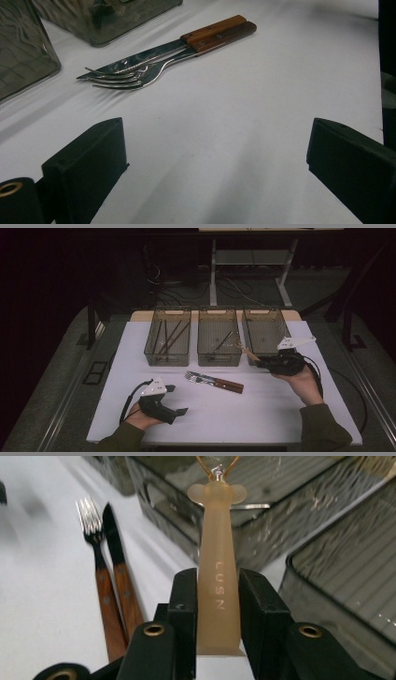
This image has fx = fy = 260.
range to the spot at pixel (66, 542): 10.9 inches.
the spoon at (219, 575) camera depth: 3.8 inches.
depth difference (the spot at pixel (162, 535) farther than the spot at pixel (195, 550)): 1.7 inches.
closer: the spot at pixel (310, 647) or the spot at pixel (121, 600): The spot at pixel (310, 647).
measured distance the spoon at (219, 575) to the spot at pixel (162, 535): 7.2 inches.
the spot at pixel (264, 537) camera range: 7.7 inches.
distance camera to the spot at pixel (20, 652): 8.0 inches.
